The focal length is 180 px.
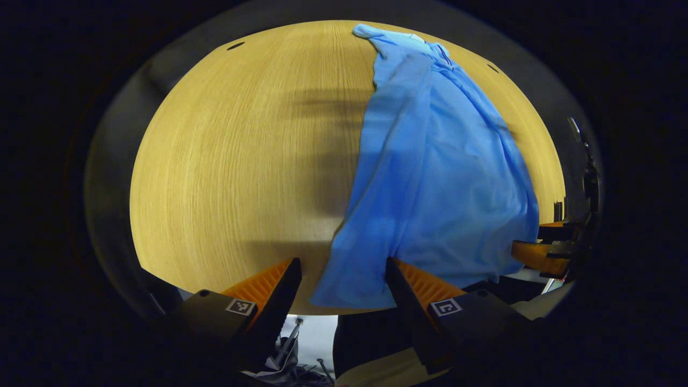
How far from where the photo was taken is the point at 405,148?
15.1 centimetres

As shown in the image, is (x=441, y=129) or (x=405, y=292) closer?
(x=405, y=292)

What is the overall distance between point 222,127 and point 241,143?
0.160 feet

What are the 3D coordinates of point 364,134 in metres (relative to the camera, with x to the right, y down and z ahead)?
(0.021, -0.070, 0.158)

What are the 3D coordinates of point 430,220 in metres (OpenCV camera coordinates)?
(0.084, 0.026, 0.150)

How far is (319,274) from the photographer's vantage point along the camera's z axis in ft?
0.476

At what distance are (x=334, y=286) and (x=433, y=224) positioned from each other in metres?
0.114

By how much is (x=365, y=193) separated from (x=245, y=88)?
0.233 m

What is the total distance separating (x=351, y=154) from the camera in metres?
0.158

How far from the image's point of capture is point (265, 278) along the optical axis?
10.6cm

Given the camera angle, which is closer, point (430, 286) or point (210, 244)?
point (430, 286)

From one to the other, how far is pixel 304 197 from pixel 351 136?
81 mm

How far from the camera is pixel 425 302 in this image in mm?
74

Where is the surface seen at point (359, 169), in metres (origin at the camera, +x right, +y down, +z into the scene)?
(0.015, -0.029, 0.154)

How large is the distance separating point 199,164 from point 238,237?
0.115 m

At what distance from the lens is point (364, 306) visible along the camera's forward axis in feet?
0.449

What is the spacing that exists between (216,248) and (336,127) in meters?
0.192

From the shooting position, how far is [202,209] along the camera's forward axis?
14.2 centimetres

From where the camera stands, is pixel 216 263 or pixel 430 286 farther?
pixel 216 263

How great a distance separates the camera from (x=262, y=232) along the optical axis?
145 mm

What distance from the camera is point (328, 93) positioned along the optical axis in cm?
16.7
